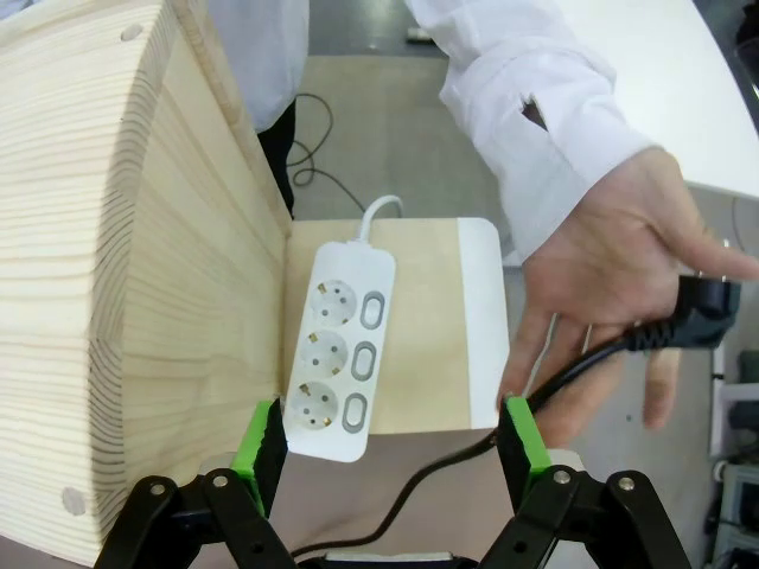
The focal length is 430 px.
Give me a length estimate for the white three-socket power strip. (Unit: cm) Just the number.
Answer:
17.8
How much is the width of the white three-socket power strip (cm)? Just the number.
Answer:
6.9
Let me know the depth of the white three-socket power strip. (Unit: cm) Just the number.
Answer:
33.6
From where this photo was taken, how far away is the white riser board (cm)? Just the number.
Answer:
38.2
